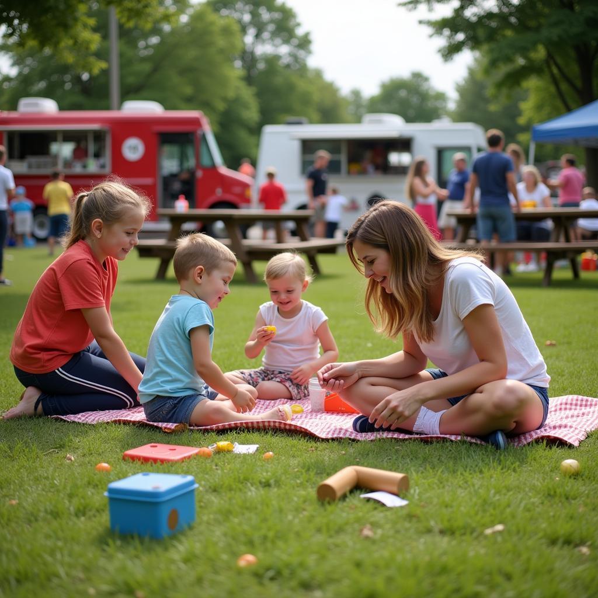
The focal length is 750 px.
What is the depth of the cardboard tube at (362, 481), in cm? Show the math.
Opposite edges: (316, 488), (408, 480)
Physical size ≈ 36.1 cm
Size in the image = sqrt((408 - 316)^2 + (488 - 480)^2) = 92 px
Distance = focal length * physical size / size in the image = 750 * 36.1 / 92 = 294.3 cm
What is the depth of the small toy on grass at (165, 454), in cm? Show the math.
Opposite edges: (126, 451), (194, 456)
Physical size ≈ 31.6 cm
Size in the image = sqrt((194 - 126)^2 + (456 - 451)^2) = 68 px
Distance = focal length * physical size / size in the image = 750 * 31.6 / 68 = 348.5 cm
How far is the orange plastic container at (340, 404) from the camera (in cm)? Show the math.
Opposite edges: (324, 410), (358, 411)
Physical size ≈ 21.8 cm
Size in the image = sqrt((358 - 324)^2 + (411 - 410)^2) = 34 px
Distance = focal length * physical size / size in the image = 750 * 21.8 / 34 = 480.9 cm
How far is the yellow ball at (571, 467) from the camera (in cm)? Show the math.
Opposite edges: (560, 467), (579, 467)
Physical size ≈ 8.4 cm
Size in the image = 579 - 560 = 19 px
Distance = focal length * physical size / size in the image = 750 * 8.4 / 19 = 331.6 cm
